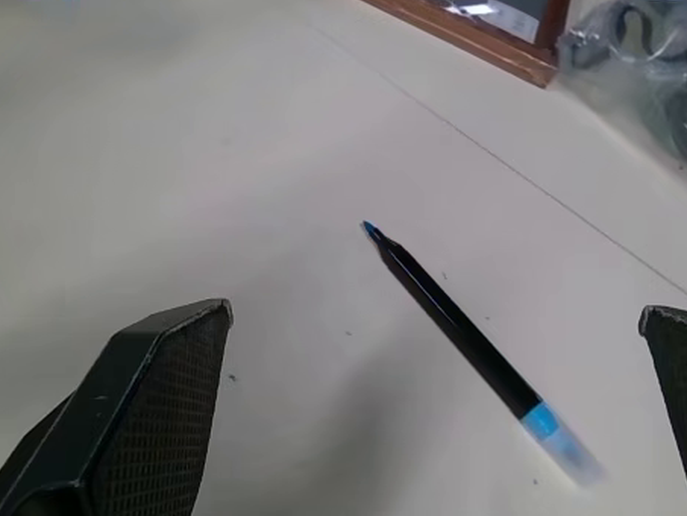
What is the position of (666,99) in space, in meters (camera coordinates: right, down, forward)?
(0.199, -0.098, 0.370)

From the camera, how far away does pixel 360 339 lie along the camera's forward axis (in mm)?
241

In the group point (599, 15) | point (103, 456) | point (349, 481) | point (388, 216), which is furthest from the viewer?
point (599, 15)

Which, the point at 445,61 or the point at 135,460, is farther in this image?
the point at 445,61

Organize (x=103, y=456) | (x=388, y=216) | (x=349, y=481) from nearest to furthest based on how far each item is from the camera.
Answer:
(x=103, y=456) → (x=349, y=481) → (x=388, y=216)

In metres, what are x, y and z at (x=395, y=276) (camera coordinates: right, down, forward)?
(0.023, 0.009, 0.271)

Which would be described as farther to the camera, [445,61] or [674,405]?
[445,61]

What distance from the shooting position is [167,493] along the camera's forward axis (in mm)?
73

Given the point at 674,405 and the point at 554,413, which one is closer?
the point at 674,405

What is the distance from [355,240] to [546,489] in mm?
133

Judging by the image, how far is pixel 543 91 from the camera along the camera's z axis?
42.1 cm

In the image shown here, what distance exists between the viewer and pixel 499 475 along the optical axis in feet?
0.72

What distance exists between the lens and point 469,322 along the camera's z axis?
259 millimetres

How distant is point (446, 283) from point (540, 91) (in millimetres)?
211

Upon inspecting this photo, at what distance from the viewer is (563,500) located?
220mm

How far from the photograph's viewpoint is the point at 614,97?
0.38m

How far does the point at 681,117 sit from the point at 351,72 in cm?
20.4

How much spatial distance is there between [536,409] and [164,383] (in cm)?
20.0

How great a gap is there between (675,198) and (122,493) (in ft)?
1.37

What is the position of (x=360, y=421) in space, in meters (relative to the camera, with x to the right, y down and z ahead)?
(0.006, 0.060, 0.215)

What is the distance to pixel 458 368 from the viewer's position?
0.25 meters

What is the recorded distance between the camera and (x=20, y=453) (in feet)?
0.20

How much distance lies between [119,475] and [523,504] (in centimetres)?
18.9
